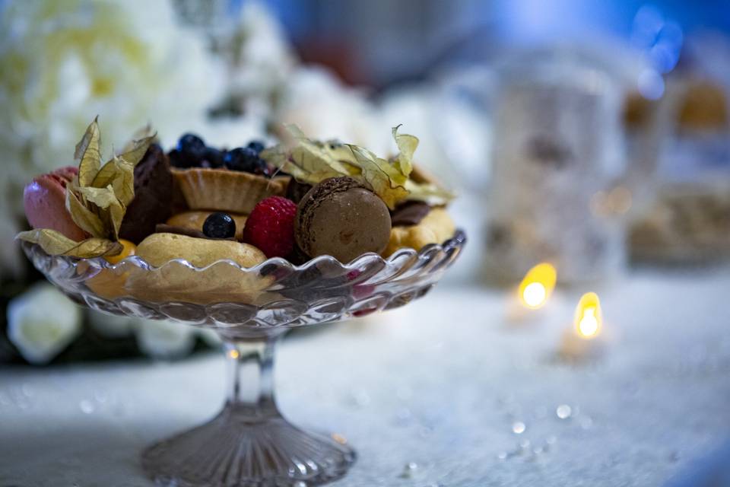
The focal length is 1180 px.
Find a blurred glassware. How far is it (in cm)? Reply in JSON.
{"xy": [557, 170], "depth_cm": 99.0}
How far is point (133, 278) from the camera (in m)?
0.523
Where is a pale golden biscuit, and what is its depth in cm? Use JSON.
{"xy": [196, 250], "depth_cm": 52.9}
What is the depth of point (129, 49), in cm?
75.9
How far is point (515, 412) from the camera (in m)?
0.703
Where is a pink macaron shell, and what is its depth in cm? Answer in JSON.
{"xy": [51, 203], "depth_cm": 55.4}
